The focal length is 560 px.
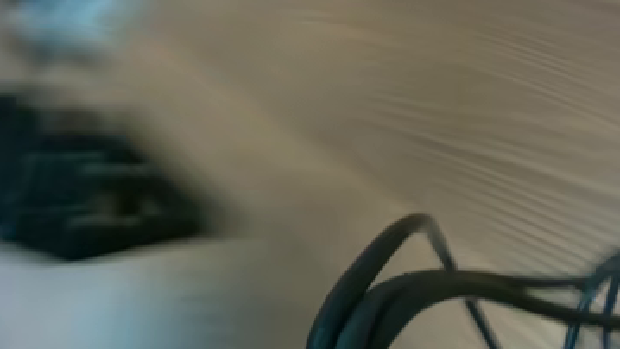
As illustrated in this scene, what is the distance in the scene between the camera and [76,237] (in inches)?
8.80

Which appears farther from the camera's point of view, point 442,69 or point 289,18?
point 289,18

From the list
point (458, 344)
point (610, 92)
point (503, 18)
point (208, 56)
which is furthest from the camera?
point (208, 56)

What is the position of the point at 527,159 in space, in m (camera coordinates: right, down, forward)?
(0.150, -0.010, 0.380)

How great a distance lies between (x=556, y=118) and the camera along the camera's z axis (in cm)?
38.5

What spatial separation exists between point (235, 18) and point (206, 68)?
0.080 meters

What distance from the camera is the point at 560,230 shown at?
34.0 cm

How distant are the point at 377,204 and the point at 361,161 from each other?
49 millimetres

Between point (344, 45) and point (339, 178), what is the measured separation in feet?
0.531

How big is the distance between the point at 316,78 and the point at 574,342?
1.167 feet

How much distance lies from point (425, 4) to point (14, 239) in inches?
16.79

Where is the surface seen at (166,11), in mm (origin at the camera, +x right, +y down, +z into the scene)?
(-210, -239, 863)

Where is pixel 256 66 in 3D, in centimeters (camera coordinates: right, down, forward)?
(-5.8, -11.9, 64.1)

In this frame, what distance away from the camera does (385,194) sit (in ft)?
1.430

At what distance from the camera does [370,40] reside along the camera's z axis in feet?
1.804

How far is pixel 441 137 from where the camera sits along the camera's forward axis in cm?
43.4

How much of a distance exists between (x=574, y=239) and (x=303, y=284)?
201 millimetres

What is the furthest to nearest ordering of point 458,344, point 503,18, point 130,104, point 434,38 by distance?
point 130,104 → point 434,38 → point 503,18 → point 458,344

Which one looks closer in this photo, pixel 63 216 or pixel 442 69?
pixel 63 216

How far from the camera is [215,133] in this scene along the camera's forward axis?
617 mm

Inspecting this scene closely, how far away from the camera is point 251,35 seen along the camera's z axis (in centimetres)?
68.4

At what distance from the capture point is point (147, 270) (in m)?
0.557

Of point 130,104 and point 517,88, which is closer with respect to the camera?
point 517,88
